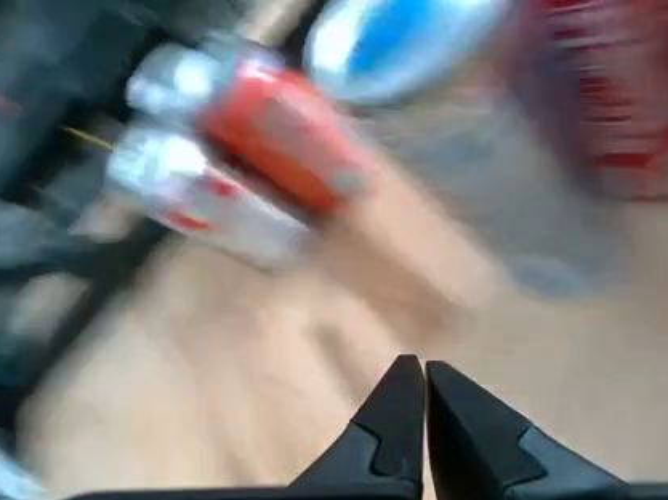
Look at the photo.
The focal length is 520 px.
In image pixels, stepping by dx = x of the red can at x=223, y=88 minus x of the silver can at x=447, y=72 moves you which way, left or right?
Answer: left
If the rule is 'grab the silver can at x=447, y=72 unless it is closer to the camera than the red can at x=223, y=88', should the silver can at x=447, y=72 be grabbed?
Answer: no
If I tell someone to run a cable straight from the camera to one object, which needs more cable, the red can at x=223, y=88 or the silver can at x=447, y=72?
Answer: the red can
After a left-right flip of the picture, where would the silver can at x=447, y=72 sit relative to the red can at x=223, y=88: left or right?
Answer: left
